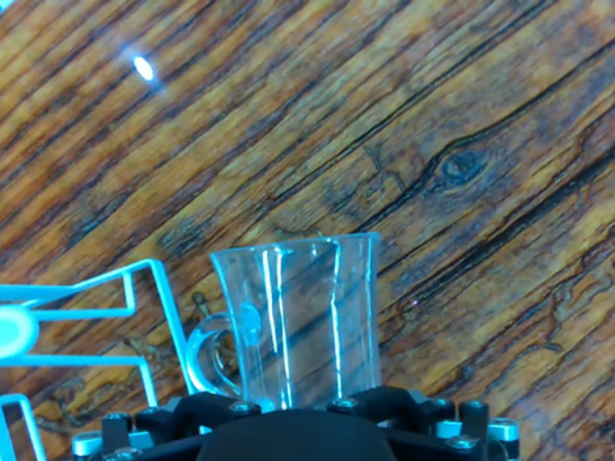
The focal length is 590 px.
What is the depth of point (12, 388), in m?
0.380
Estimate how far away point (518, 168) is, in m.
0.346
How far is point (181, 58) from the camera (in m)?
0.384
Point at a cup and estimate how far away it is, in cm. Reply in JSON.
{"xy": [300, 283], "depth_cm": 35.5}
